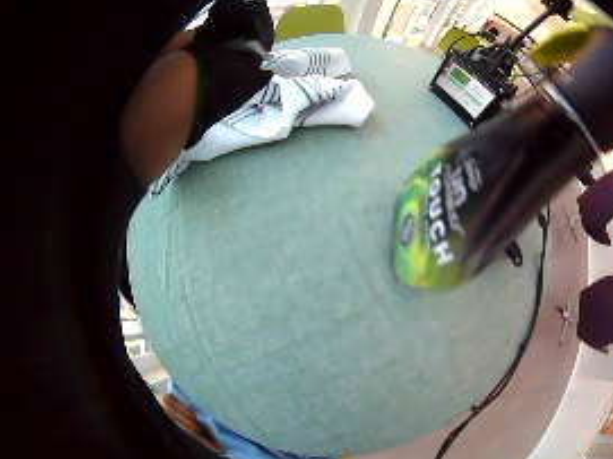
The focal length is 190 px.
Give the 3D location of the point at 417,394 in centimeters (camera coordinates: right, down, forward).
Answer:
(9.1, 17.7, 11.7)

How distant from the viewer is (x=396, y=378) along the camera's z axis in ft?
0.420

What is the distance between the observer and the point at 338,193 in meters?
0.187

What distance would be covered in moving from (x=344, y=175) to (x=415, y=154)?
95 millimetres

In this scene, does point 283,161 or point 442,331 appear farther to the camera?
point 283,161

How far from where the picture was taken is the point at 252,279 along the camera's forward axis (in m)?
0.177

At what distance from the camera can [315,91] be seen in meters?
0.172

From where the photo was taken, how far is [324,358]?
5.74 inches

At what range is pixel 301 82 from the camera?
0.170 metres

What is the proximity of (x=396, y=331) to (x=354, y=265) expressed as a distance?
0.076m

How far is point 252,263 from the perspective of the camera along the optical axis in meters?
0.181

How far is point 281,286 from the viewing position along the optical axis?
0.559 ft

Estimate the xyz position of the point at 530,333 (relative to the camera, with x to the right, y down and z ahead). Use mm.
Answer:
(298, 166, 91)

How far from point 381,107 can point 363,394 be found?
0.363m

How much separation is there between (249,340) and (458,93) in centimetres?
45.7

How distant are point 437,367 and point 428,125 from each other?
324 mm

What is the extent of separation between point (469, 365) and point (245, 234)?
0.939 feet

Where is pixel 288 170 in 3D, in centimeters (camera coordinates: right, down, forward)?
(-2.3, -6.4, 20.4)

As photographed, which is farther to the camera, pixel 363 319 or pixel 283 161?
pixel 283 161

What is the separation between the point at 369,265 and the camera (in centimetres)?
16.2

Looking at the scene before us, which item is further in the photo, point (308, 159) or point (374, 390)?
point (308, 159)
